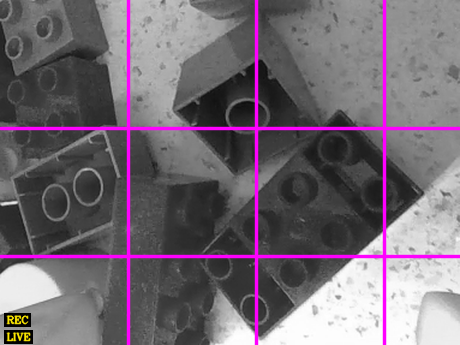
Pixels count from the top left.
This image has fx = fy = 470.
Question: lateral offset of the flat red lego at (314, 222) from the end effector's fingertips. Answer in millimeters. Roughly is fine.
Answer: right by 16 mm

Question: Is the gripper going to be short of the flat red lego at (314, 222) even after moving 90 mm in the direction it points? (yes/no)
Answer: no

